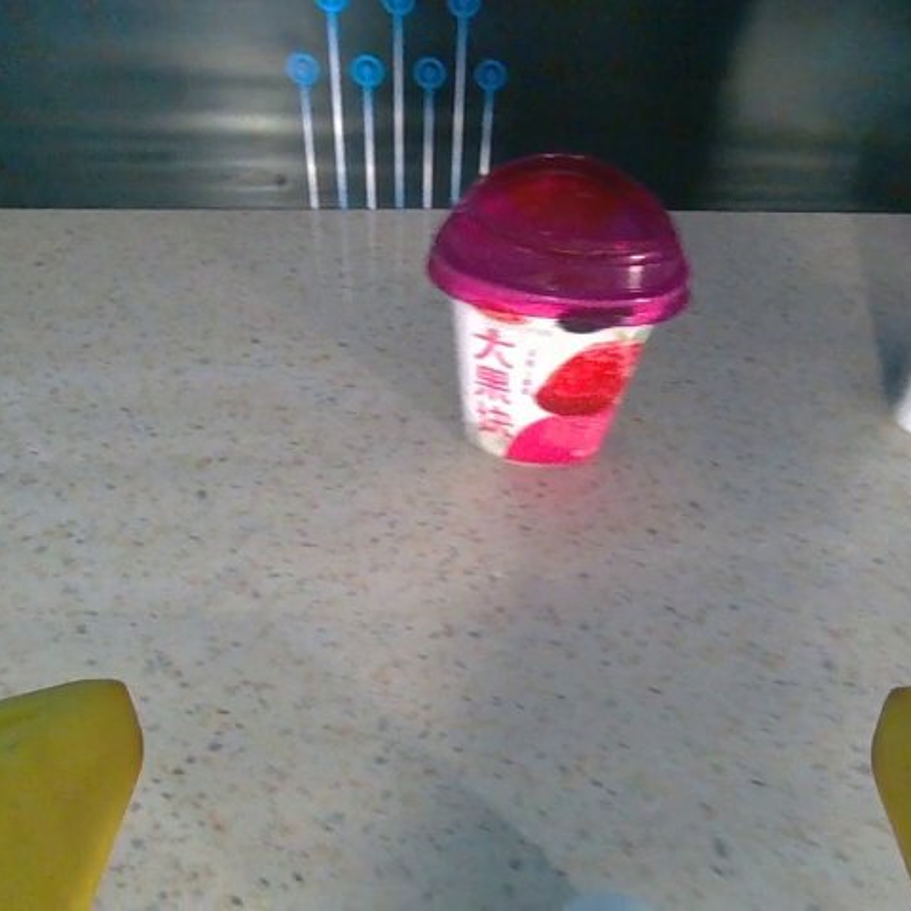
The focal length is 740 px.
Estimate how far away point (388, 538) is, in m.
0.301
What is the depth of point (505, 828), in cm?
22.7
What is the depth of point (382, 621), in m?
0.274
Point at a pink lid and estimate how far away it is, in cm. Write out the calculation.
Location: (555, 236)
Endpoints: (443, 226), (681, 246)
Size in pixels = sqrt((681 - 443)^2 + (246 - 226)^2) = 239 px
Physical size ≈ 8.7 cm
Depth = focal length * physical size / size in pixels = 740 * 8.7 / 239 = 26.9 cm
